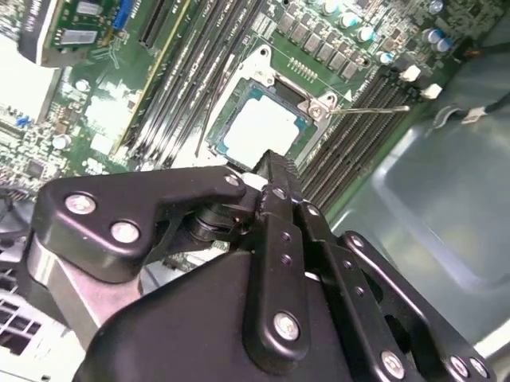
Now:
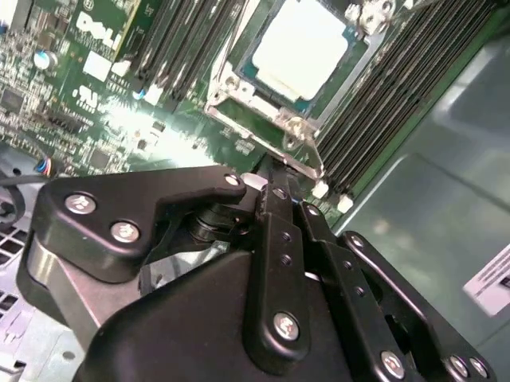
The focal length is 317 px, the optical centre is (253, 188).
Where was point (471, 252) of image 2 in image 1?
hidden
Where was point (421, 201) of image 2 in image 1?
hidden
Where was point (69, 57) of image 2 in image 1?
[80, 137]
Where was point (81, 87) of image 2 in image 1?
[89, 159]
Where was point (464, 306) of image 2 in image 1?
hidden
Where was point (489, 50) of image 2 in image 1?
[414, 131]
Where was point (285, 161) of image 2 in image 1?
hidden
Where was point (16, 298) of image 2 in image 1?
[40, 325]
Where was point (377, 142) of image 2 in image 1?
[328, 199]
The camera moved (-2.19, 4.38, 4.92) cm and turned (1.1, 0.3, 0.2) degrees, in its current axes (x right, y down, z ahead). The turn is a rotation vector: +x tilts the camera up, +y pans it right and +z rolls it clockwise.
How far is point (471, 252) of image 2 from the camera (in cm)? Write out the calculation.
In image 1: hidden, so can't triangulate
Depth by eye ≈ 13.3 cm
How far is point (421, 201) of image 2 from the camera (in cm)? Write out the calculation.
In image 1: hidden, so can't triangulate
Depth by eye ≈ 17.3 cm
